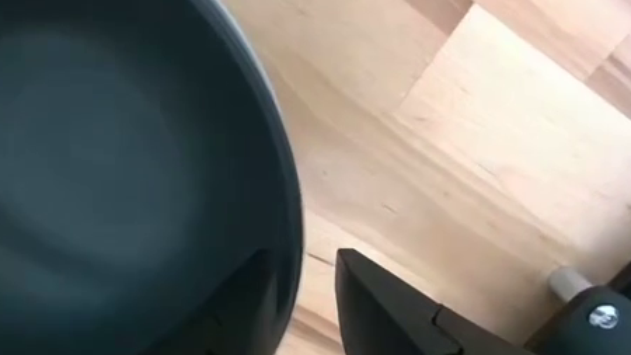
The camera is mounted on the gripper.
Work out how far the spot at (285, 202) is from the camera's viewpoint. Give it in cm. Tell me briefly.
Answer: Approximately 12.9 centimeters.
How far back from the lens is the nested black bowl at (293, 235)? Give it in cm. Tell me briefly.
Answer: About 12.5 centimeters from the camera.
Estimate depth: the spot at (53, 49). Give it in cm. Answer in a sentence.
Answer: I'd estimate 13.8 centimeters.
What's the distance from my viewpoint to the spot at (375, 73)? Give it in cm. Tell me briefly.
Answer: Roughly 16.6 centimeters from the viewpoint.
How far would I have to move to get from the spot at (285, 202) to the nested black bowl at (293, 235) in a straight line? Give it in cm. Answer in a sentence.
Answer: My estimate is 1.0 centimeters.
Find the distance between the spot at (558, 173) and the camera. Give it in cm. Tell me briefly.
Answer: 18.2 centimeters or so.
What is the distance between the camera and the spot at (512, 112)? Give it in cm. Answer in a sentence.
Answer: That's 17.4 centimeters.
